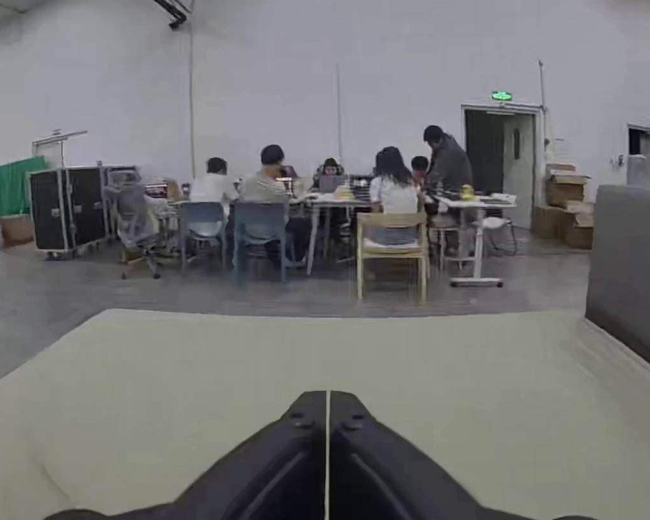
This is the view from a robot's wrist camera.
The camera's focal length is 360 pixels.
Q1. How far away does the spot at pixel [52, 373] sit from the point where this was shot? (in m)
A1. 0.89

Q2. The spot at pixel [49, 87] to the spot at pixel [290, 70], how far? (in m)
A2. 5.34

Q3. How far from the camera would you say the spot at pixel [358, 330] is? (in m)
A3. 1.24

Q4. camera to the spot at pixel [290, 70] distance pls
(in m)
A4. 5.49

